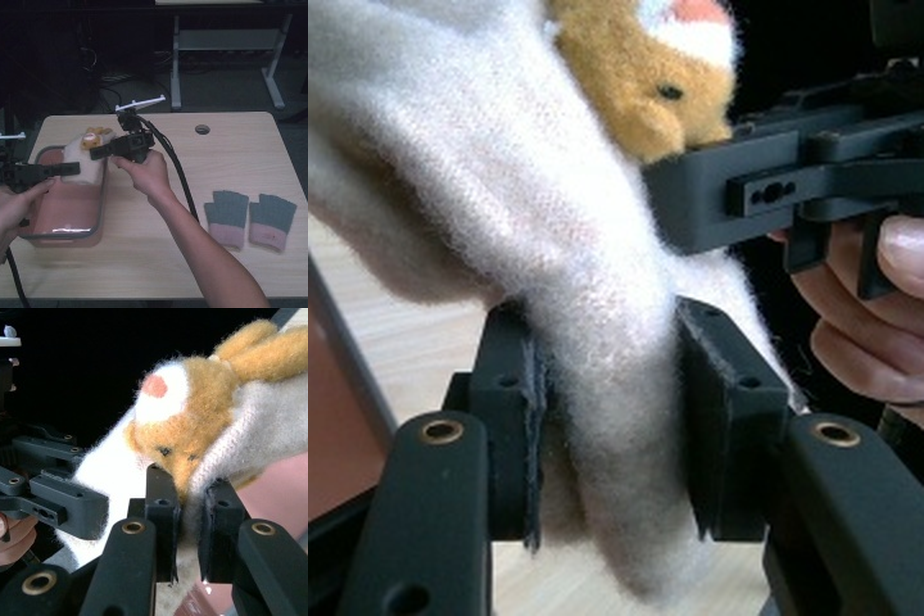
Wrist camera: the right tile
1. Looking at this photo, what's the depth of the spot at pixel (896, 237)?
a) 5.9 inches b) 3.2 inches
a
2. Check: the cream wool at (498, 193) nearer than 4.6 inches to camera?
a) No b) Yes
b
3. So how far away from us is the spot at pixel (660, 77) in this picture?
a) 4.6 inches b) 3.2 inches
a
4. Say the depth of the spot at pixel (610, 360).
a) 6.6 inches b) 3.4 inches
b
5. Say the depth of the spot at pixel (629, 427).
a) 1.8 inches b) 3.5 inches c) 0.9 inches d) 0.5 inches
b
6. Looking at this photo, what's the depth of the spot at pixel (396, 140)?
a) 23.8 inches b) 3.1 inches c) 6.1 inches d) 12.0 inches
b
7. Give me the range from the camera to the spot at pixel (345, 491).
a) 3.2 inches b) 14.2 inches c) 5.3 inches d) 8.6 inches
d
